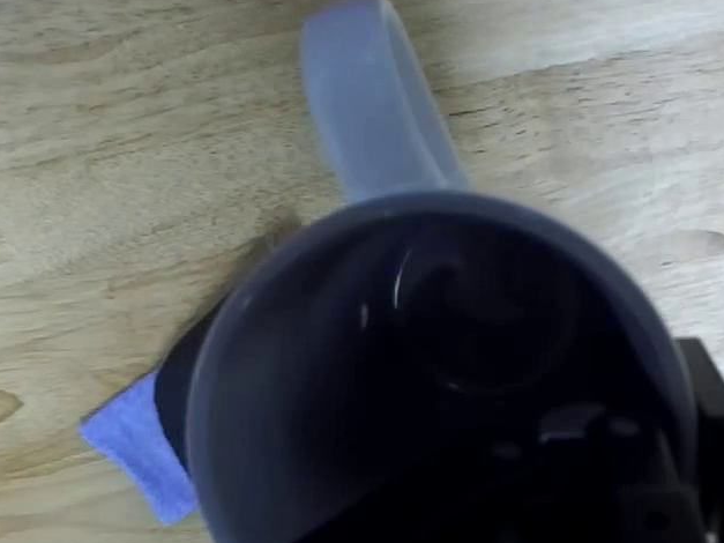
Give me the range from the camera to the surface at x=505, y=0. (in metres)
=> Estimated at 0.376 meters.
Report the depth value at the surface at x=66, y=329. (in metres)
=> 0.454 meters or so.
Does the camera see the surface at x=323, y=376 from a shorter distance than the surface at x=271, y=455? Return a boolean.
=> False
